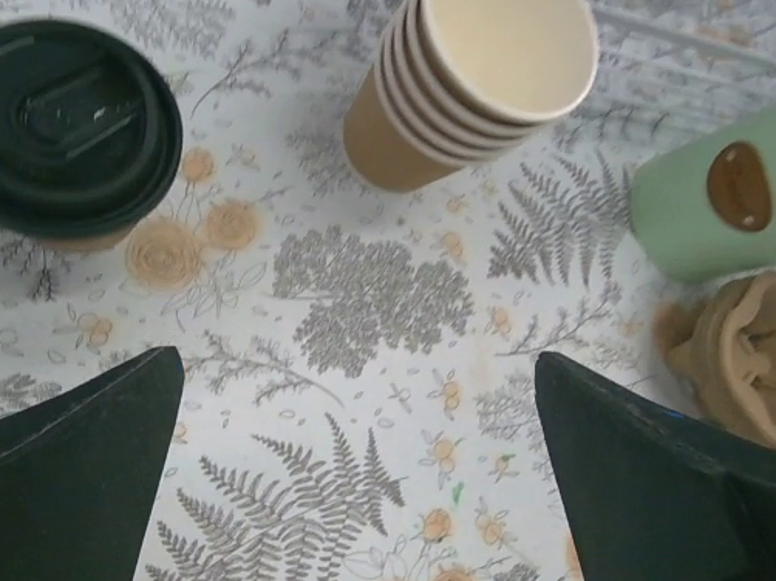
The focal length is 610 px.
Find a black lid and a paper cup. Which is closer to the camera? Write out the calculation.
Black lid: at (56, 124), depth: about 22.1 cm
Paper cup: at (506, 27), depth: about 25.8 cm
Depths: 22.1 < 25.8
Closer to the camera: black lid
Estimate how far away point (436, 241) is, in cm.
39.2
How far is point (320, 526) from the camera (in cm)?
33.4
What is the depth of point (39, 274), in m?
0.304
